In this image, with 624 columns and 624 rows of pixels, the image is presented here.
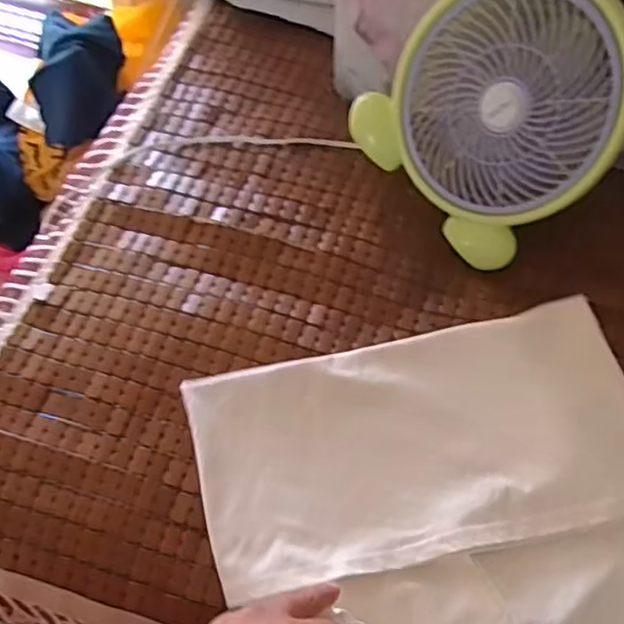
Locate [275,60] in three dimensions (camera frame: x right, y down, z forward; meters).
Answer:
(-0.049, -0.301, 0.884)

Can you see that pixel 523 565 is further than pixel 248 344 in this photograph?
No

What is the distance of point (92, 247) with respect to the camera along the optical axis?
0.716 meters

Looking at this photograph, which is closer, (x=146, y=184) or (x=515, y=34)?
(x=515, y=34)

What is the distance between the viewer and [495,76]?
2.058ft

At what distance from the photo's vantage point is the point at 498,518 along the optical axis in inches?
20.69

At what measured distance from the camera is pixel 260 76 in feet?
2.847

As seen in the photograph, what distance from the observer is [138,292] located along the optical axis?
67.6 cm

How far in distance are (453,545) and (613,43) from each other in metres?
0.434

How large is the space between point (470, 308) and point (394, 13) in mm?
331

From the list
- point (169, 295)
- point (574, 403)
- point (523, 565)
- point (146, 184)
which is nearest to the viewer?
point (523, 565)

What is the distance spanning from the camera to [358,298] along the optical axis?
0.679 m

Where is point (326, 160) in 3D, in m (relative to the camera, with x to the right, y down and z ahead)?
(0.013, -0.161, 0.777)

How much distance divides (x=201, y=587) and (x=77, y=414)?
0.204 m

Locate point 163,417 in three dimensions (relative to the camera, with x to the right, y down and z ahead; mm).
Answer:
(-142, 104, 596)

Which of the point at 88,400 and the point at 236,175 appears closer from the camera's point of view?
the point at 88,400

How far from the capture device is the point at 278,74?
34.35 inches

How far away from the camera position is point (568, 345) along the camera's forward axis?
61.5 centimetres

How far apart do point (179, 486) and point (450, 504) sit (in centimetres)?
24.3

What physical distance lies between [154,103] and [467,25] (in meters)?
0.396

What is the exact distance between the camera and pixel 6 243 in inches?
41.25

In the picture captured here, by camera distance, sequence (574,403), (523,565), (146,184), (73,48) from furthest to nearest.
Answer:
(73,48)
(146,184)
(574,403)
(523,565)

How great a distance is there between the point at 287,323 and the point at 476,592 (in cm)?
31.2
